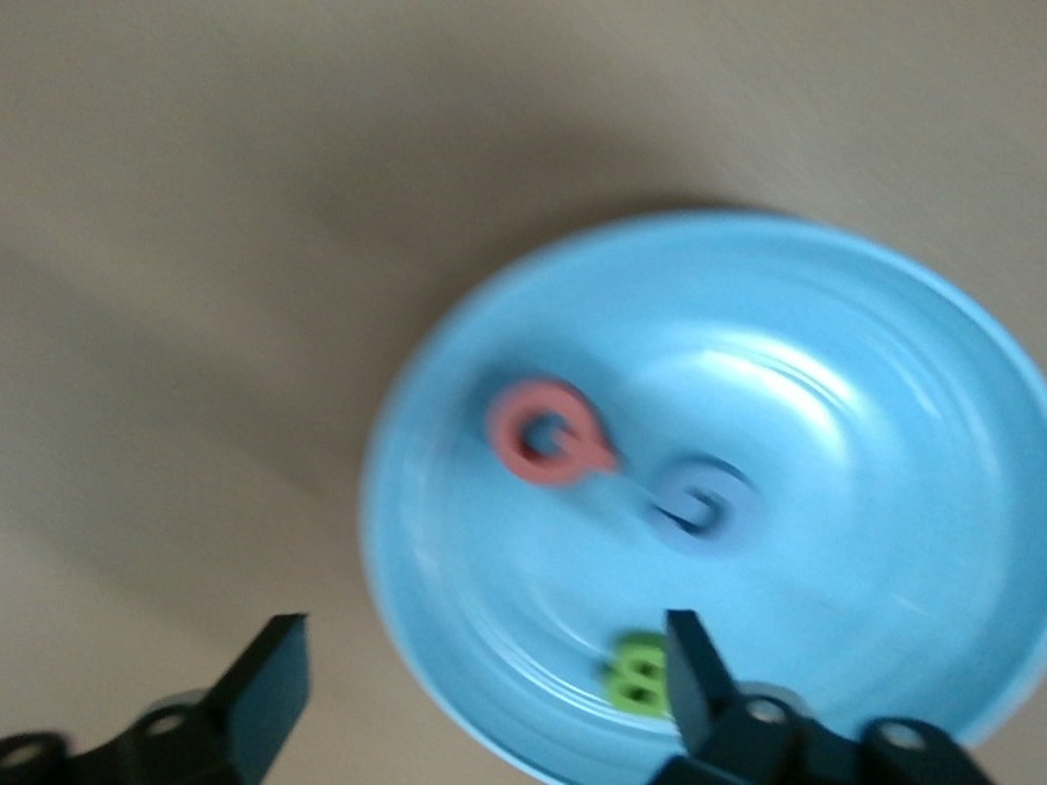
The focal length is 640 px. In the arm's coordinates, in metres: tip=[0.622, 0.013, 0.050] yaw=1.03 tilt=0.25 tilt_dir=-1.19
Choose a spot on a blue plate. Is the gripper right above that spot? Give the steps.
Blue plate: pixel (772, 352)
Going straight down, the gripper lands at: (513, 535)
Offset right in the picture ~ 0.075 m
Offset up in the picture ~ 0.063 m
Picture right, in the arm's axes = (cos(yaw), sin(yaw)) = (cos(1.03), sin(1.03)) = (0.515, 0.857)
Picture up, in the arm's axes = (-sin(yaw), cos(yaw)) = (-0.857, 0.515)
Move = offset right * picture right + offset up * picture up = 0.075 * (0.515, 0.857) + 0.063 * (-0.857, 0.515) = (-0.015, 0.097) m
Target = tip + move = (0.622, 0.013) + (-0.015, 0.097) = (0.607, 0.110) m
Distance to move = sqrt((-0.015)**2 + 0.097**2) = 0.098 m
Lined up (within 0.02 m)? 0.098 >= 0.02, so no
